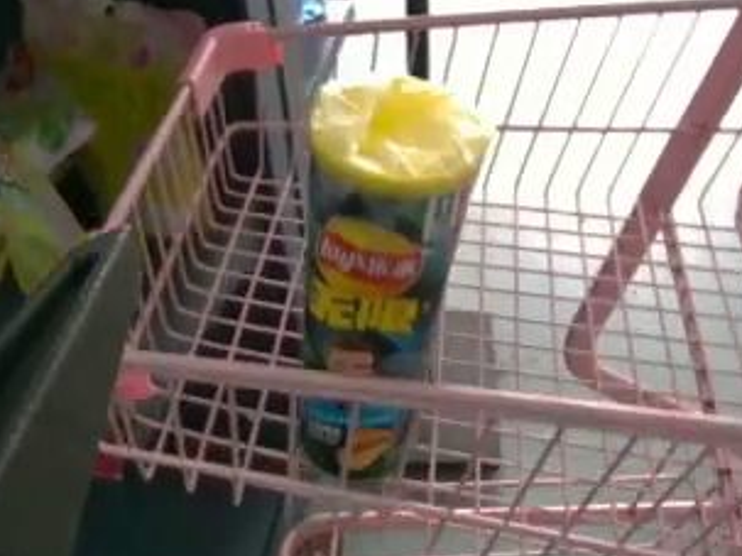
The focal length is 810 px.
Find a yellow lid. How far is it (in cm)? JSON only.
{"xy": [400, 138], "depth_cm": 28.1}
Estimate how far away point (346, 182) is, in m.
0.280
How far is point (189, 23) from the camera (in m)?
0.590
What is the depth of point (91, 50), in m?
0.622
